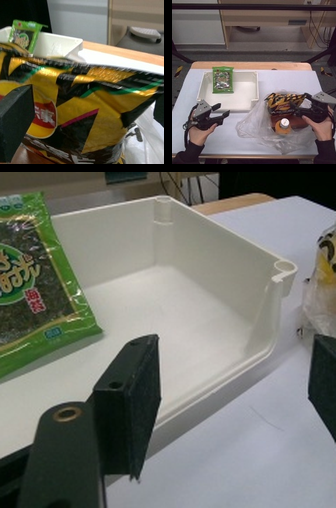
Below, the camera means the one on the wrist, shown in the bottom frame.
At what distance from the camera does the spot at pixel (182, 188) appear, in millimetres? 1678 millimetres
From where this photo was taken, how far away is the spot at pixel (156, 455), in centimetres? 20.7 centimetres
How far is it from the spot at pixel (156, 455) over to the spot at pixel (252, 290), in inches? 6.5 inches
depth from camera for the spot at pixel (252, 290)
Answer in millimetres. 275 millimetres
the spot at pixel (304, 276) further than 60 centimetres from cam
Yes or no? No
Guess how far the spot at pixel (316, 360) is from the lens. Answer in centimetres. 9.1 centimetres
